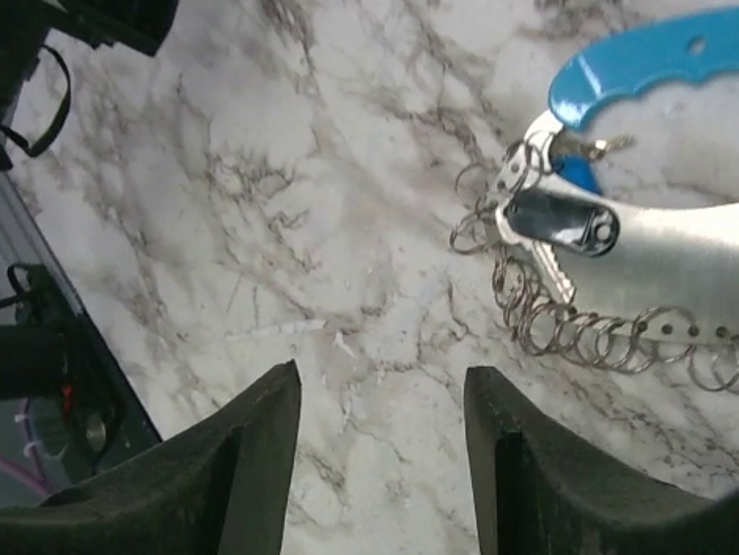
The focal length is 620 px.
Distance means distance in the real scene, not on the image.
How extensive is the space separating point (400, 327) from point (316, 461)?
0.328ft

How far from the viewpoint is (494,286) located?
0.923 ft

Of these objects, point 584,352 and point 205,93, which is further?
point 205,93

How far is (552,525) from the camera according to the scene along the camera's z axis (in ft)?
0.22

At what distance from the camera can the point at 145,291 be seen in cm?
48.0

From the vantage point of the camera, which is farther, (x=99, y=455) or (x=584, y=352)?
(x=99, y=455)

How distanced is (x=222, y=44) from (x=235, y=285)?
161 mm

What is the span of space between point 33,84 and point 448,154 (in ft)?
1.63

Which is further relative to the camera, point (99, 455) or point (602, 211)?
point (99, 455)

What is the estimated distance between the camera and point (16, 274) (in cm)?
60.7

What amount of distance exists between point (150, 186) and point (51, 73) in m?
0.21

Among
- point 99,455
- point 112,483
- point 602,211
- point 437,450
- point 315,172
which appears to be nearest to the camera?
point 112,483

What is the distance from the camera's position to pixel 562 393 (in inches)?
10.19

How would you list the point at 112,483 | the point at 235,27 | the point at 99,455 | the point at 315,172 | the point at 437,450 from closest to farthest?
the point at 112,483
the point at 437,450
the point at 315,172
the point at 235,27
the point at 99,455

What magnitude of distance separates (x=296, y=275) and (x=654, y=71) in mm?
219

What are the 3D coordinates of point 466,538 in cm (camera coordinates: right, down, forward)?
(4.6, 12.5, 28.8)

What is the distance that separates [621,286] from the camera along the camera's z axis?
0.24 meters

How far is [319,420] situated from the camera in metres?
0.35

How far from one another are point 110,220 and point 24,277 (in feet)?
0.50

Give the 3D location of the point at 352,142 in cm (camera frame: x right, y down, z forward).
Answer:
(-0.9, -7.4, 34.2)

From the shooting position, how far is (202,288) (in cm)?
43.1

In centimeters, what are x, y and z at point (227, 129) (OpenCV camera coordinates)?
(-9.3, -9.7, 41.6)

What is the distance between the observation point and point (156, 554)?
6.5cm
